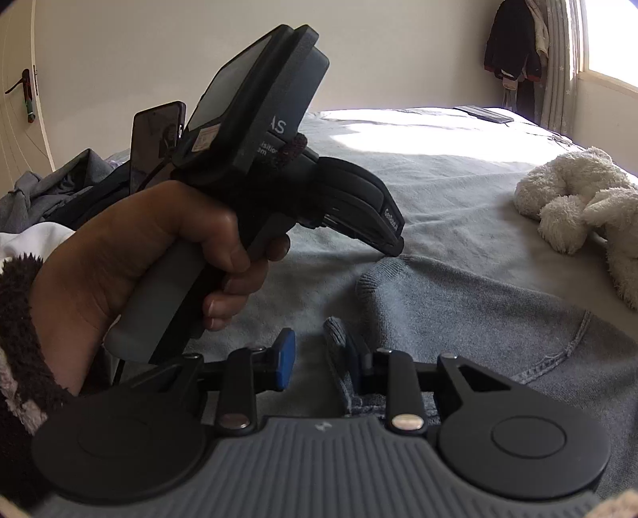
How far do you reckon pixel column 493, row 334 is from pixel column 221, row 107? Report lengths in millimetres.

My estimate is 209 millimeters.

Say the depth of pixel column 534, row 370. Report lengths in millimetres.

Roughly 146 millimeters.

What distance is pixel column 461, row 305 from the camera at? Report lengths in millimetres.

It's roughly 200 millimeters from the lens.

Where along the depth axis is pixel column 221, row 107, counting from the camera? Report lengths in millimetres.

110 millimeters from the camera.

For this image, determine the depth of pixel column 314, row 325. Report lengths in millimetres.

Approximately 193 millimeters.

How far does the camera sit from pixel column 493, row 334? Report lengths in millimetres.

I'd estimate 175 millimeters.

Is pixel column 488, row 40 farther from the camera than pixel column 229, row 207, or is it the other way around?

Pixel column 488, row 40 is farther.

